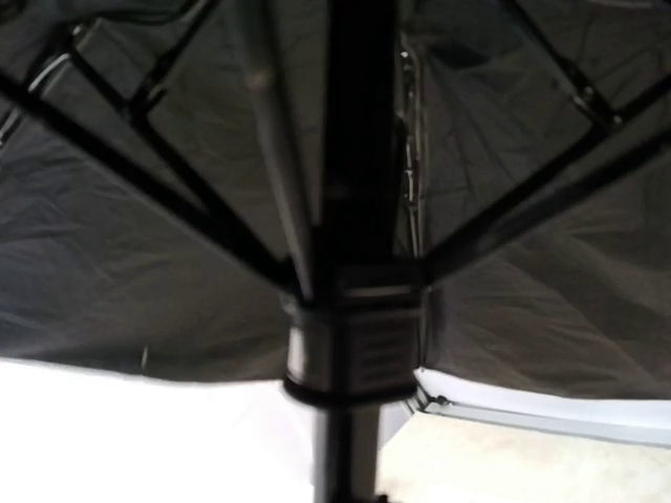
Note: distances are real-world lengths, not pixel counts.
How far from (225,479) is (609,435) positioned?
1.695 ft

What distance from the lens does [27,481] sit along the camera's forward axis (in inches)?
23.12

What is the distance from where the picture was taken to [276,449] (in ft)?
2.56

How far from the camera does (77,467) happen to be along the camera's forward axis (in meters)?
0.62

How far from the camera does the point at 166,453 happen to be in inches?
27.19

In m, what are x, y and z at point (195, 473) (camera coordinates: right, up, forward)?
(-0.189, -0.311, 0.708)

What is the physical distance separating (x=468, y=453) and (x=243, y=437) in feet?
1.05

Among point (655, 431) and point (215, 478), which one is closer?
point (655, 431)

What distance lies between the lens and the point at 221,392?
0.75 metres

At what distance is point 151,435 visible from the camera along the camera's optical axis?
2.241 ft

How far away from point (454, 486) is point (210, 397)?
0.35 m

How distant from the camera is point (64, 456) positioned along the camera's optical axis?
0.62 meters

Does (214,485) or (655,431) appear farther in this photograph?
(214,485)

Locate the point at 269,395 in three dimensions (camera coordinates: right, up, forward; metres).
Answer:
(-0.091, -0.217, 0.788)

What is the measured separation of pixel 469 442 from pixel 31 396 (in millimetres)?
577

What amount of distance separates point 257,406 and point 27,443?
325 mm

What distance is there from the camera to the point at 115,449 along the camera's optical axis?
0.65 m

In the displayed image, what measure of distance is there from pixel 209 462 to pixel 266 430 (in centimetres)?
10.0

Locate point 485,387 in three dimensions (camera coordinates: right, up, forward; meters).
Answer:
(0.231, -0.201, 0.763)

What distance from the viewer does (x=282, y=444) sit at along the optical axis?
787 millimetres
